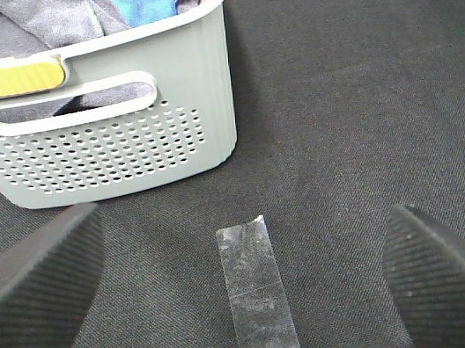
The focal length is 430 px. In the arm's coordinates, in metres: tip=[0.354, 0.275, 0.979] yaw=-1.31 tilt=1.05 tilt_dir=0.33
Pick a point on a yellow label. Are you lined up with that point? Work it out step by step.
Yellow label: pixel (10, 82)
Where the gripper would land, going straight down: below the picture
Error right in the picture ≈ -0.151 m
Error up in the picture ≈ 0.136 m
Picture right, in the arm's axes = (cos(yaw), sin(yaw)) = (cos(-1.31), sin(-1.31)) = (0.258, -0.966)
Picture up, in the arm's axes = (-sin(yaw), cos(yaw)) = (0.966, 0.258)
Move = error right × picture right + error up × picture up = -0.151 × (0.258, -0.966) + 0.136 × (0.966, 0.258) = (0.092, 0.181) m
Goal = tip + move = (0.354, 0.275) + (0.092, 0.181) = (0.446, 0.456) m
Distance to move = √(0.092² + 0.181²) = 0.203 m
Lined up (within 0.02 m)? 0.203 ≥ 0.02, so no
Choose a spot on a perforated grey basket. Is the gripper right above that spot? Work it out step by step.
Perforated grey basket: pixel (125, 136)
Where the gripper would land, going straight down: below the picture
Error right in the picture ≈ -0.109 m
Error up in the picture ≈ 0.154 m
Picture right, in the arm's axes = (cos(yaw), sin(yaw)) = (cos(-1.31), sin(-1.31)) = (0.258, -0.966)
Picture up, in the arm's axes = (-sin(yaw), cos(yaw)) = (0.966, 0.258)
Move = error right × picture right + error up × picture up = -0.109 × (0.258, -0.966) + 0.154 × (0.966, 0.258) = (0.121, 0.145) m
Goal = tip + move = (0.354, 0.275) + (0.121, 0.145) = (0.475, 0.420) m
Distance to move = √(0.121² + 0.145²) = 0.189 m
Lined up (within 0.02 m)? 0.189 ≥ 0.02, so no
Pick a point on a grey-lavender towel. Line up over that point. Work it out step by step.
Grey-lavender towel: pixel (40, 9)
Where the gripper would land, going straight down: below the picture
Error right in the picture ≈ -0.207 m
Error up in the picture ≈ 0.292 m
Picture right, in the arm's axes = (cos(yaw), sin(yaw)) = (cos(-1.31), sin(-1.31)) = (0.258, -0.966)
Picture up, in the arm's axes = (-sin(yaw), cos(yaw)) = (0.966, 0.258)
Move = error right × picture right + error up × picture up = -0.207 × (0.258, -0.966) + 0.292 × (0.966, 0.258) = (0.229, 0.275) m
Goal = tip + move = (0.354, 0.275) + (0.229, 0.275) = (0.583, 0.550) m
Distance to move = √(0.229² + 0.275²) = 0.358 m
Lined up to begin with (within 0.02 m)? 0.358 ≥ 0.02, so no
